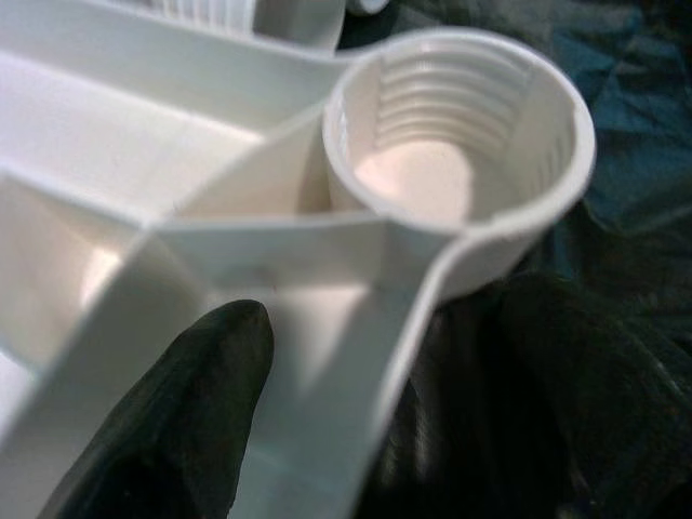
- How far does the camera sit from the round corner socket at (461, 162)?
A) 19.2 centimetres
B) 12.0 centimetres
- B
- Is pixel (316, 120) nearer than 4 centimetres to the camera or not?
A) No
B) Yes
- A
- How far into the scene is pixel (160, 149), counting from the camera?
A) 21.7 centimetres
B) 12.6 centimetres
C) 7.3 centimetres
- B
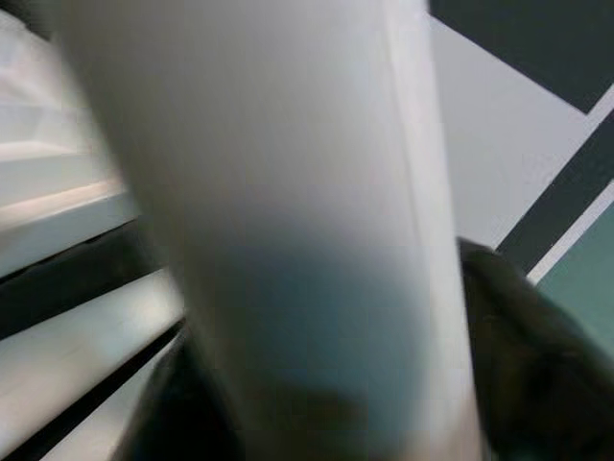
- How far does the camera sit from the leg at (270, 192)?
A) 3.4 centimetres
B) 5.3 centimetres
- B
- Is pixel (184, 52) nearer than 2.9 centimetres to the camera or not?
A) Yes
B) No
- B
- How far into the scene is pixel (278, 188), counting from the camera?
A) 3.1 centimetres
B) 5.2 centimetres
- B
